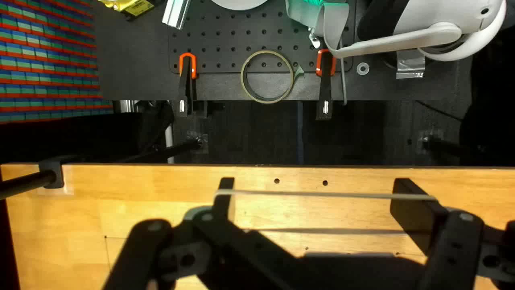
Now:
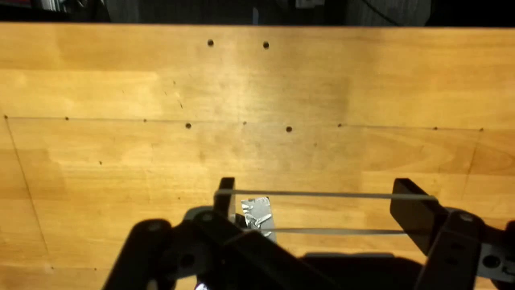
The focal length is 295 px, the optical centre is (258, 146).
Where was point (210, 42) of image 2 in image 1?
[276, 181]
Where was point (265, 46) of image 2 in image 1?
[324, 183]
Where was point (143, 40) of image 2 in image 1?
[221, 178]
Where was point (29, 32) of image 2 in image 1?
[133, 173]
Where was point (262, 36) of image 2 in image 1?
[321, 175]
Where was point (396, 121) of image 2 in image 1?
hidden
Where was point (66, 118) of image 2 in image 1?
hidden
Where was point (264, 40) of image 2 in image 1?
[323, 179]
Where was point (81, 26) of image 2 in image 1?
[172, 168]
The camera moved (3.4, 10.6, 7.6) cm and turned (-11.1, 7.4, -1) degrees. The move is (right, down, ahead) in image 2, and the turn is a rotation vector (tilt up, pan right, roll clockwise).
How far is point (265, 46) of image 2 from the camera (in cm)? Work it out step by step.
Match in image 1: (324, 183)
Lens distortion: small
With the camera's turn undone = (324, 183) rotated by (11.1, -7.4, 1) degrees = (284, 126)
Shift in y = 126 - 46 = 80 px
Pixels from centre = 126 - 146 = -20 px
Depth = (focal length * move down - pixels from centre * move ahead) / shift = (295 * 10.6 - (-20) * 7.6) / 80 = (3127 - (-152)) / 80 = 3279 / 80 = 41.0 cm
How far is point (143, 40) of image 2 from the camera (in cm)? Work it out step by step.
Match in image 1: (221, 178)
Lens distortion: small
With the camera's turn undone = (221, 178) rotated by (11.1, -7.4, 1) degrees = (181, 120)
Shift in y = 120 - 40 = 80 px
Pixels from centre = 120 - 146 = -26 px
Depth = (focal length * move down - pixels from centre * move ahead) / shift = (295 * 10.6 - (-26) * 7.6) / 80 = (3127 - (-197.6)) / 80 = 3324.6 / 80 = 41.6 cm
